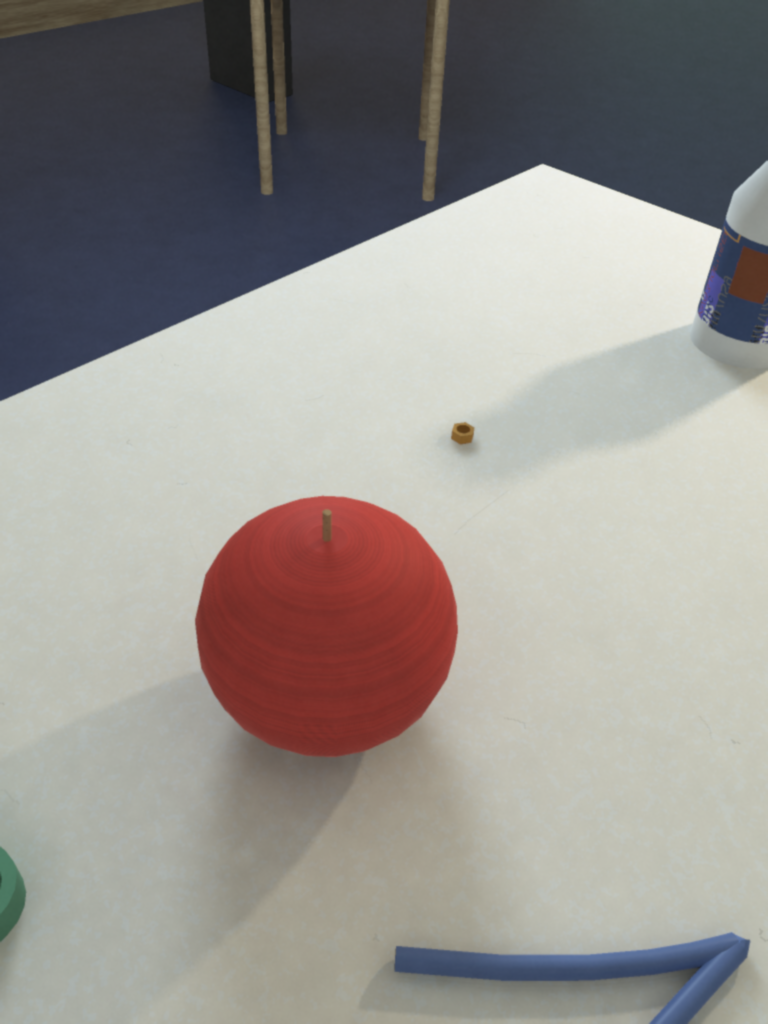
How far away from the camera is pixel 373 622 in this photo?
0.239 meters

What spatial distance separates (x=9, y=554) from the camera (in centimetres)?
34.3

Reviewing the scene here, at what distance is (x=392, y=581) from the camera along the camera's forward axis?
0.246 m

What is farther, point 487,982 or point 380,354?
point 380,354

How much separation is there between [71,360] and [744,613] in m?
1.416

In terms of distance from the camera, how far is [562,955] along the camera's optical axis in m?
0.236

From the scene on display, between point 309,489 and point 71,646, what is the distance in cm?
11.7

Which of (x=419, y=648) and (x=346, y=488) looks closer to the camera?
(x=419, y=648)

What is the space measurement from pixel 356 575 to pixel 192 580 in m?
0.115

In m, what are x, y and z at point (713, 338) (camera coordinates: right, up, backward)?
(0.172, 0.090, -0.459)

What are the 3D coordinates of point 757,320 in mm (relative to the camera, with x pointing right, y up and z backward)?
(187, 96, -440)

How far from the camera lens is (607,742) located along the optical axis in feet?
0.955

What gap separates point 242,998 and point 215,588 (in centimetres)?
10.8

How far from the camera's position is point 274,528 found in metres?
0.255

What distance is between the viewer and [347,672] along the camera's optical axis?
0.778ft

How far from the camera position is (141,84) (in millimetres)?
2592

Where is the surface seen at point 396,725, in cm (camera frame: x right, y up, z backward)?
(0.4, -6.1, -25.4)

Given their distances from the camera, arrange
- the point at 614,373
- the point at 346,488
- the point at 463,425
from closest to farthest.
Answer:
1. the point at 346,488
2. the point at 463,425
3. the point at 614,373

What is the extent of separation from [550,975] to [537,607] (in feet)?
0.437

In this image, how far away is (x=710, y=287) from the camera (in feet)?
1.485

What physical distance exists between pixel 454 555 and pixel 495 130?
2.351 m

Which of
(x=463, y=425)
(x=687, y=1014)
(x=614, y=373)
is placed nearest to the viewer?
(x=687, y=1014)
